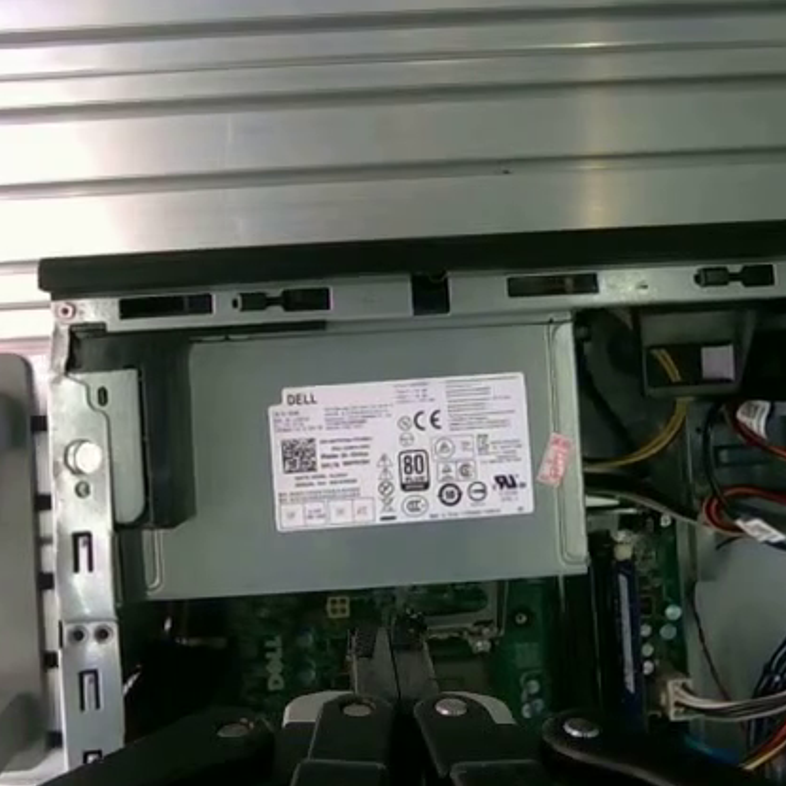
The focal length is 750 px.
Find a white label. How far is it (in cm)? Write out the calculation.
Pixel: (431, 448)
Edge pixels: (273, 461), (528, 443)
Size in pixels = sqrt((528 - 273)^2 + (461 - 443)^2) = 256 px
Physical size ≈ 7.7 cm
Depth = focal length * physical size / size in pixels = 750 * 7.7 / 256 = 22.6 cm
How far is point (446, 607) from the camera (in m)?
0.359
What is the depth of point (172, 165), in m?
0.385
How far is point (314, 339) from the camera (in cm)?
22.4
